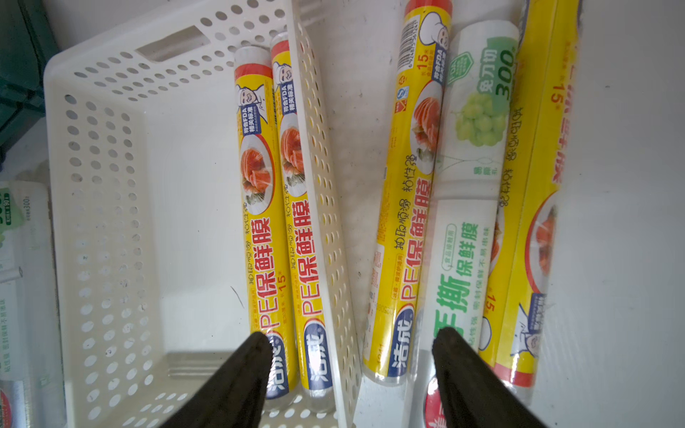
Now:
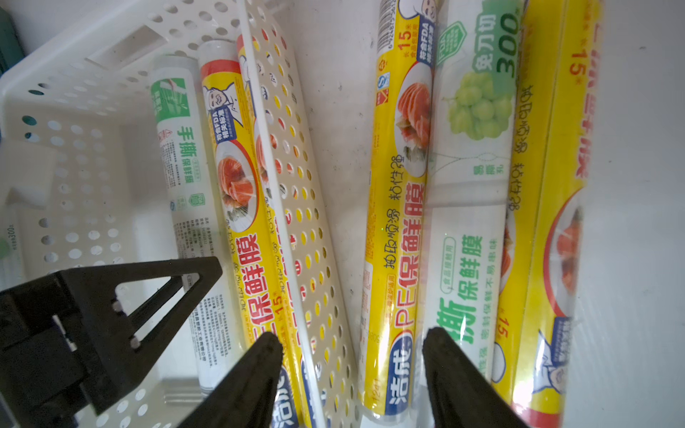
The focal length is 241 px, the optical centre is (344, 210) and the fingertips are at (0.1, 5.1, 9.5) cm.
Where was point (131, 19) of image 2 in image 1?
[183, 20]
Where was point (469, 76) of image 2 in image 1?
[474, 96]
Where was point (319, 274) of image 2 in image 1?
[333, 253]
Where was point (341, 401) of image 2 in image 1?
[346, 363]
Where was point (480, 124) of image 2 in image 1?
[480, 134]
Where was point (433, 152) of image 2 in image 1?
[441, 154]
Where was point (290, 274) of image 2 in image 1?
[318, 248]
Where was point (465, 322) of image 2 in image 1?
[461, 294]
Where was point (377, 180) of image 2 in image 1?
[392, 175]
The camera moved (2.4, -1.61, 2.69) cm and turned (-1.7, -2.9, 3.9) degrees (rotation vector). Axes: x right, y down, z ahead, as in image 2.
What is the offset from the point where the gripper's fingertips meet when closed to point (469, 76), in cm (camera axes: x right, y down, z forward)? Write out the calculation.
Match in image 1: (474, 96)
Lens distortion: small
Without the rotation = (474, 96) rotated by (1.7, 2.9, -3.9) degrees = (484, 74)
Shift in x = 484 - 469 = 15 px
Pixels from centre = 484 - 344 = 140 px
Depth = (focal length * move right - pixels from centre * move ahead) / shift = (241 * 2.4 - 140 * 2.69) / 15 = (578.4 - 376.6) / 15 = 201.8 / 15 = 13.5 cm
Right of the camera: about 7.1 cm
Down from the camera: about -7.1 cm
Offset = (right, down, depth) - fingertips = (7.1, -7.1, 13.5) - (0.1, 5.1, 9.5) = (7.0, -12.2, 4.0) cm
Between the fingers? no
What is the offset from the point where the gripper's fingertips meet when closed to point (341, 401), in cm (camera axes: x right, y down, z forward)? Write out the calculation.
Match in image 1: (346, 363)
Lens distortion: small
Without the rotation = (346, 363) rotated by (1.7, 2.9, -3.9) degrees = (368, 353)
Shift in y = 353 - 401 = -48 px
Pixels from centre = 353 - 210 = 143 px
Depth = (focal length * move down - pixels from centre * move ahead) / shift = (241 * (-1.61) - 143 * 2.69) / (-48) = (-388.01 - 384.67) / (-48) = -772.68 / (-48) = 16.1 cm
Right of the camera: about -0.2 cm
Down from the camera: about 12.0 cm
Offset = (right, down, depth) - fingertips = (-0.2, 12.0, 16.1) - (0.1, 5.1, 9.5) = (-0.3, 6.9, 6.6) cm
Between the fingers? no
